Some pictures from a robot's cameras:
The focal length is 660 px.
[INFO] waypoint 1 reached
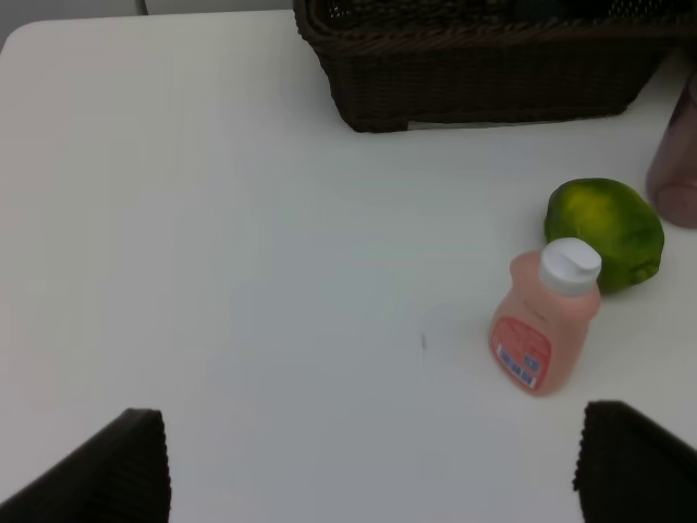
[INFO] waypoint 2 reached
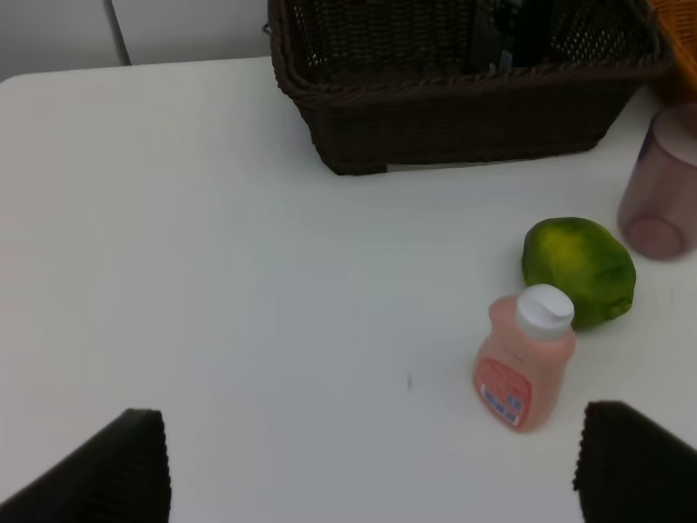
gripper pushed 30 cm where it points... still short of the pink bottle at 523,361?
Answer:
Nope.
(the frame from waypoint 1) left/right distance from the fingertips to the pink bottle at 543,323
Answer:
Right: 9.6 cm.
